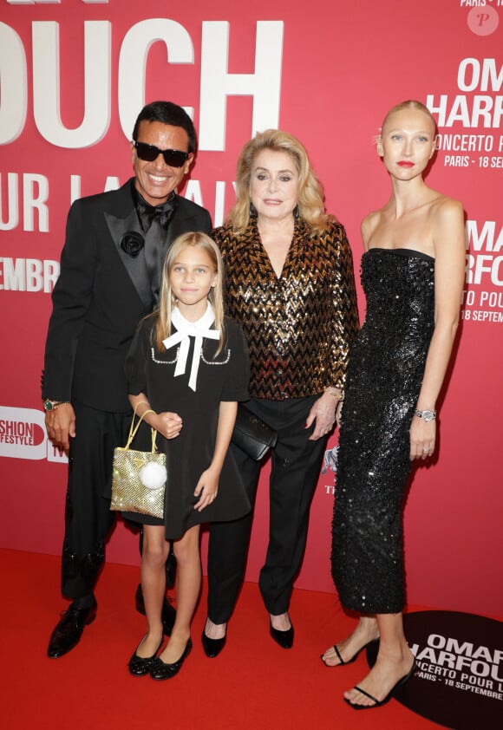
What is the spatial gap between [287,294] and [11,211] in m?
1.73

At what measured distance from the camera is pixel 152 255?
2.66m

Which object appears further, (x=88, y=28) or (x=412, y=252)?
(x=88, y=28)

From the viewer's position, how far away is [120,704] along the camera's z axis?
258cm

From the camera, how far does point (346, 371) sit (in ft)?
9.12

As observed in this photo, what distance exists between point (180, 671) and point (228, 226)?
192cm

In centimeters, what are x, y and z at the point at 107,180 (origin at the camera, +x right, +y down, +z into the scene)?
(-74, -95, 334)

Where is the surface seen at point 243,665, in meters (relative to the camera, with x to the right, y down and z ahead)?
(-0.04, 1.33, 2.87)

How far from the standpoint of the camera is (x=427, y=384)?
2.43 metres

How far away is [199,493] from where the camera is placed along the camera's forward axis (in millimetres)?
2551

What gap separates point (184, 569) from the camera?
271 cm

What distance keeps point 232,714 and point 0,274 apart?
2481 mm

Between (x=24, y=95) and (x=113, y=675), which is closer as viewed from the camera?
(x=113, y=675)

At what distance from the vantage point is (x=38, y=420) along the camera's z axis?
144 inches

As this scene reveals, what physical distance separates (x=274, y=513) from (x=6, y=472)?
171cm

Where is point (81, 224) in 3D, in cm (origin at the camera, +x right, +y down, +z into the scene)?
(-69, -57, 263)

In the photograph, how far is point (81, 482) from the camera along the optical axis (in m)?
2.87

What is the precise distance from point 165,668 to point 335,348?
1528mm

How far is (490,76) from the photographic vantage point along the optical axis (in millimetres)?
2928

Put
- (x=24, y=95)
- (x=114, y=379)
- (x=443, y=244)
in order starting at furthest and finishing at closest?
(x=24, y=95)
(x=114, y=379)
(x=443, y=244)

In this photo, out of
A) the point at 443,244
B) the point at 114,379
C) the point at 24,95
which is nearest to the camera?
the point at 443,244

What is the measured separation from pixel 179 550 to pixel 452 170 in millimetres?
2123
